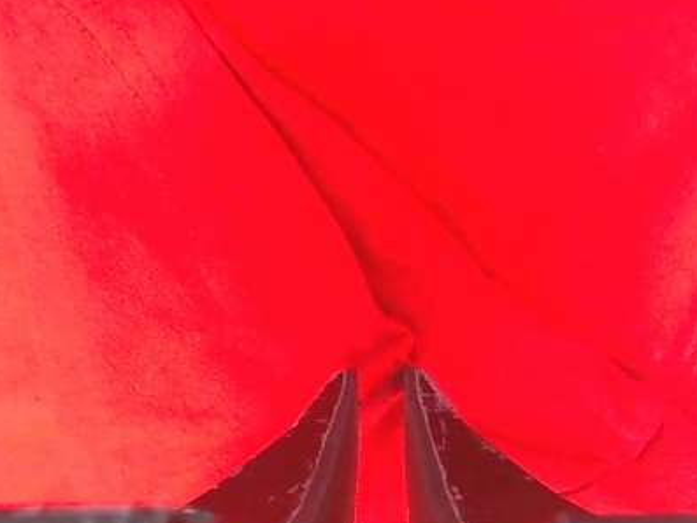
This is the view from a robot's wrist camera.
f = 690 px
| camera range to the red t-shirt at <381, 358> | 15.9 cm |
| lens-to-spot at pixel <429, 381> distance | 13.3 cm |
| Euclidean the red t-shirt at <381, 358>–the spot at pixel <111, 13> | 9.5 cm |
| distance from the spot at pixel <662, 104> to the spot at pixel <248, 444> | 12.5 cm |
